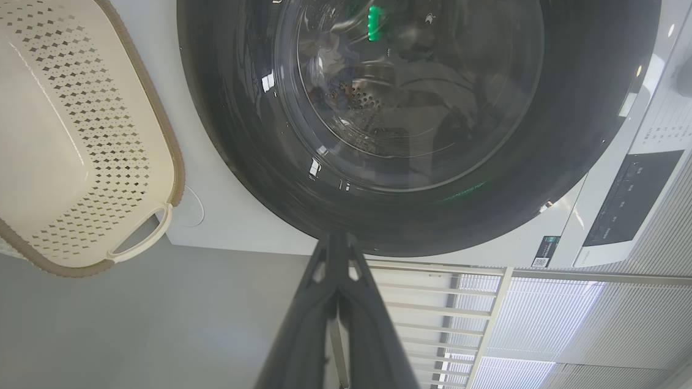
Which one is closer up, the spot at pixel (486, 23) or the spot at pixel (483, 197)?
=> The spot at pixel (486, 23) is nearer the lens.
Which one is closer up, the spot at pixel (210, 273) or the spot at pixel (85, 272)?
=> The spot at pixel (85, 272) is nearer the lens.
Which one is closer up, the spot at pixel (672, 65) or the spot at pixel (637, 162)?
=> The spot at pixel (672, 65) is nearer the lens.
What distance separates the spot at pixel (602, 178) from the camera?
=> It's 0.353m away.
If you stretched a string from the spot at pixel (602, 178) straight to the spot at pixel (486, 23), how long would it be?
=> Best guess: 0.235m.
